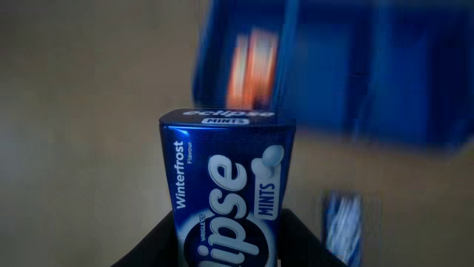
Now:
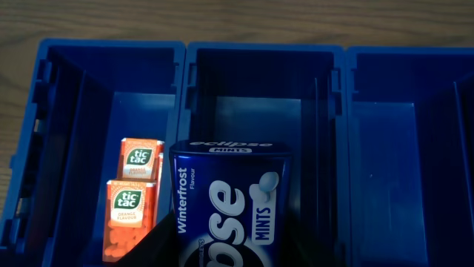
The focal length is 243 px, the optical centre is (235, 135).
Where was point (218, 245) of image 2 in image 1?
moved
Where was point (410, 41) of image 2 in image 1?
out of view
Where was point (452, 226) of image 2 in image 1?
[456, 78]
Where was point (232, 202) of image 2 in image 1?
moved
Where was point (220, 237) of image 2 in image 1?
moved
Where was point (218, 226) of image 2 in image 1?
moved
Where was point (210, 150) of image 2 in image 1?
on the gripper
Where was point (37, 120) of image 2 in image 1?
out of view
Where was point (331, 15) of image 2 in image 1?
out of view
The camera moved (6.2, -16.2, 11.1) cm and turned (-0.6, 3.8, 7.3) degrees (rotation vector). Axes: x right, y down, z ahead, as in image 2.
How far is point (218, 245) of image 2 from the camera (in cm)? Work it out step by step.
Match in image 1: it moved, so can't triangulate
Depth ≈ 6.6 cm
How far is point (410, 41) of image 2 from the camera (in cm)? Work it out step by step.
Match in image 1: out of view, so can't triangulate
Depth ≈ 23.5 cm
